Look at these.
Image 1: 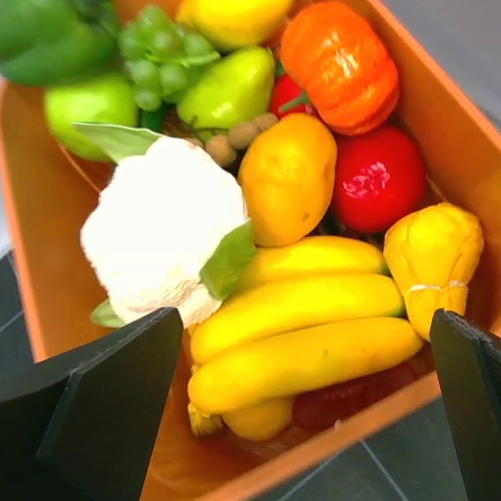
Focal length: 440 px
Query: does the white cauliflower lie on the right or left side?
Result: left
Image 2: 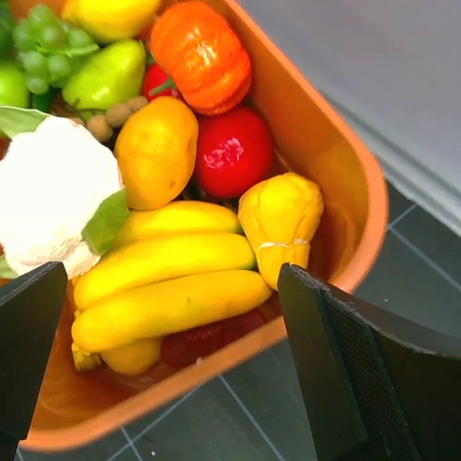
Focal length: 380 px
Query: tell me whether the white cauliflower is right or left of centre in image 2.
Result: left
